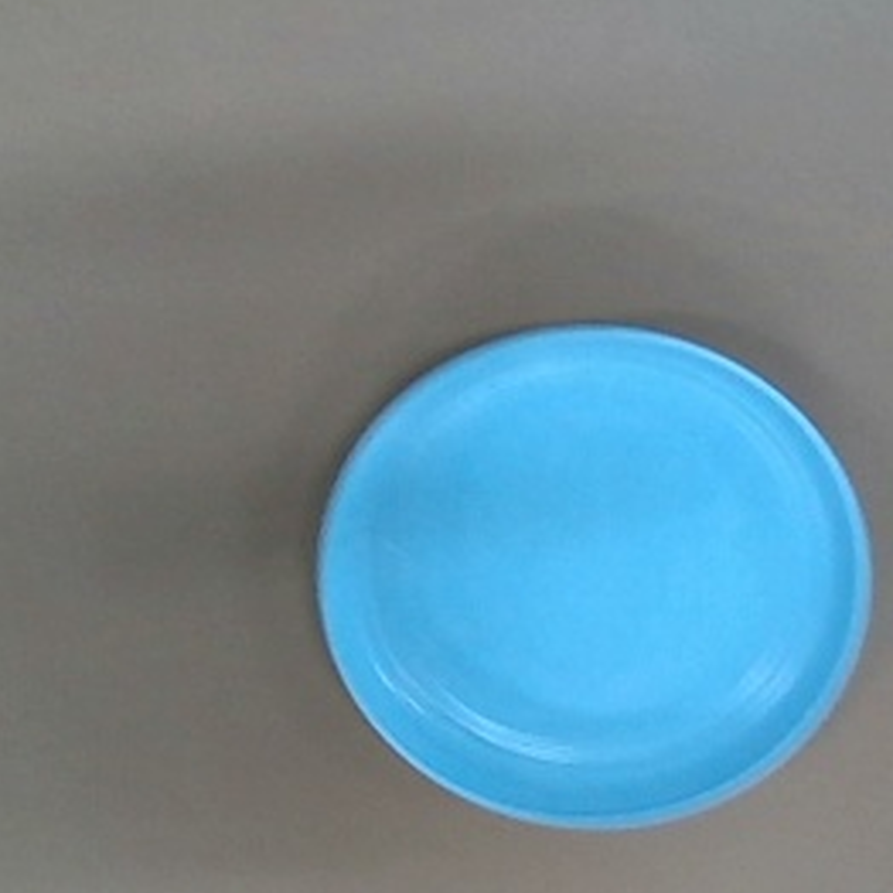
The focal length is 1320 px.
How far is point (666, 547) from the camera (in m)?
0.49
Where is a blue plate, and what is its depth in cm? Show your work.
Pixel: (598, 570)
Opposite edges: (322, 577), (870, 577)
Span in the image = 870 − 322 = 548 px
Physical span ≈ 19.8 cm
Distance from the camera = focal length × physical span ÷ span in the image = 1320 × 19.8 ÷ 548 = 47.7 cm
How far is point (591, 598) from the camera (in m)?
0.50
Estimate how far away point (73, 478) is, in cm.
49.5
